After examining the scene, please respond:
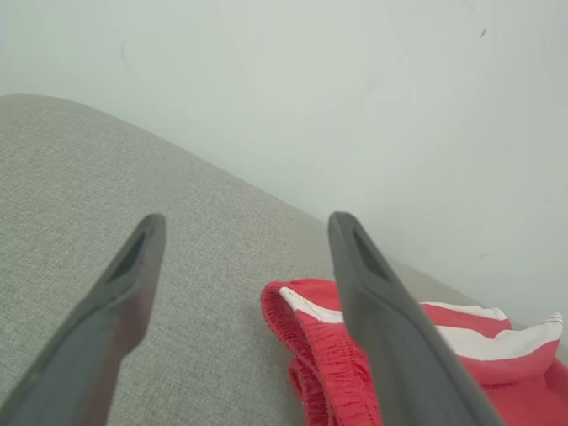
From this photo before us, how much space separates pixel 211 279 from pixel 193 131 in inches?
14.17

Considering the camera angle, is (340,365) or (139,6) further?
(139,6)

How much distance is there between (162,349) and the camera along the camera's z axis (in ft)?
0.699

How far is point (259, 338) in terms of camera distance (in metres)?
0.251

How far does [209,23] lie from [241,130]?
146 millimetres

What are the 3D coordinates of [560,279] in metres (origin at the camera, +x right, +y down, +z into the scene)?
(0.405, 0.098, 0.625)

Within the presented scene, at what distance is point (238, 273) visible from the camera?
0.292 metres

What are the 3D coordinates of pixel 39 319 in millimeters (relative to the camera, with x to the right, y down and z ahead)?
(-124, 54, 193)

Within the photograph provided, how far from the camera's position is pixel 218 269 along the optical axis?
11.22 inches

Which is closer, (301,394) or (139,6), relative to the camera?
(301,394)

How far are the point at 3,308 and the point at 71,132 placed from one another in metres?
0.219

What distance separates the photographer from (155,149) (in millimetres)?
406

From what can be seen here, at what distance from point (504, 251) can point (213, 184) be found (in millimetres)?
453

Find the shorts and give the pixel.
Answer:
(561, 425)

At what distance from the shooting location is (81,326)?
0.069m

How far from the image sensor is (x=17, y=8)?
0.533 metres

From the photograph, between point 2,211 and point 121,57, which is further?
point 121,57

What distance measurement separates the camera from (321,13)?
510 millimetres
